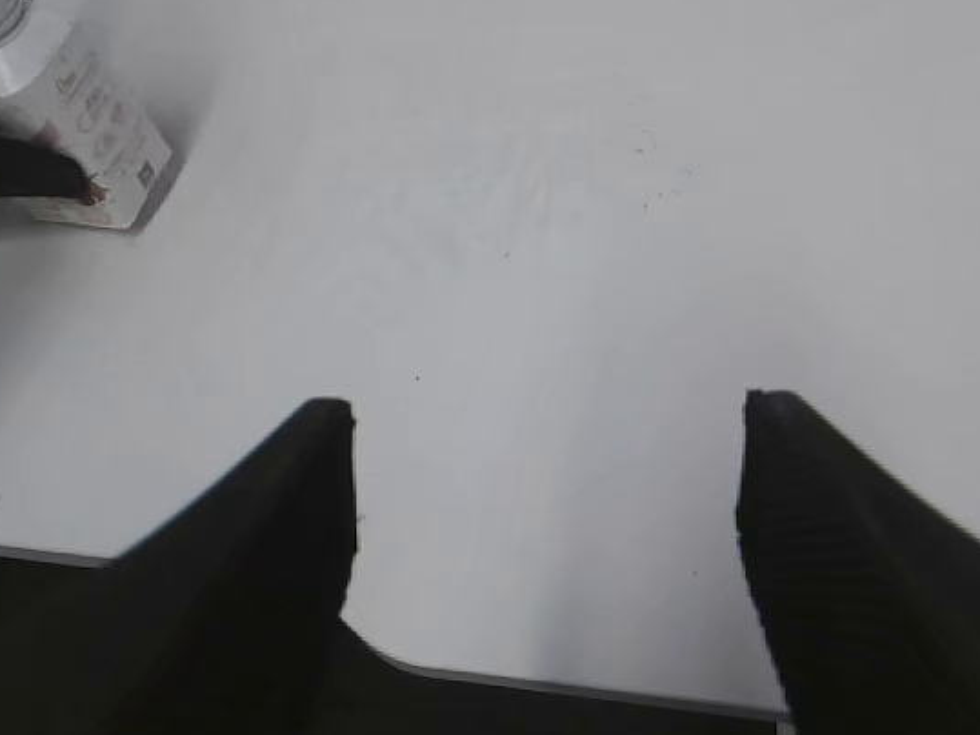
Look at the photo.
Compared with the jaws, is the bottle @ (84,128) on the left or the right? To bring the tool in line with the bottle @ (84,128), nudge it left.
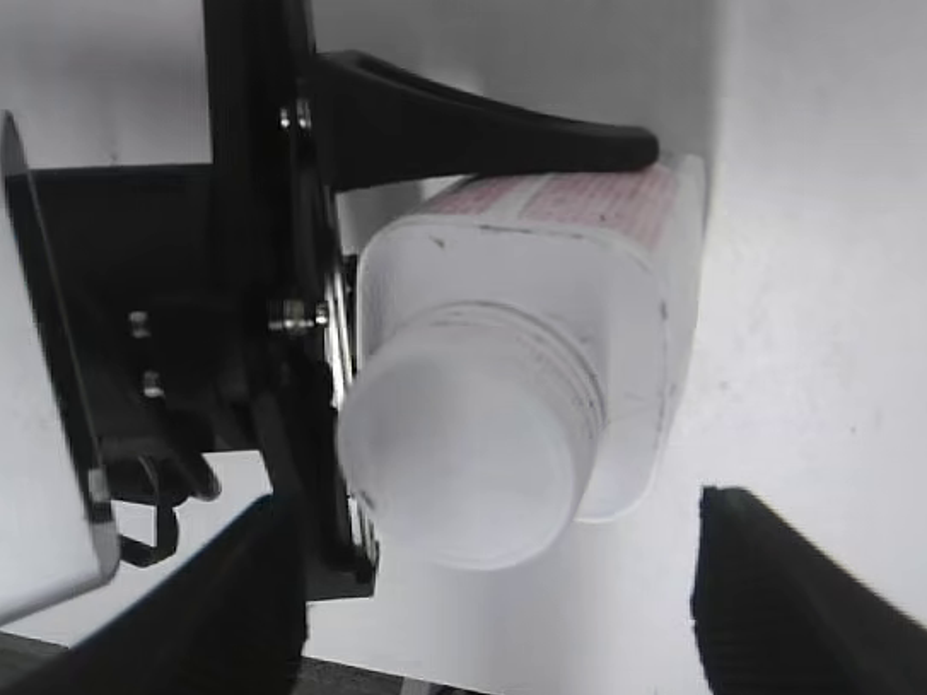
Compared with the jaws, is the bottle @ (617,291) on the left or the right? To bring the tool in line with the bottle @ (617,291), nudge it right.
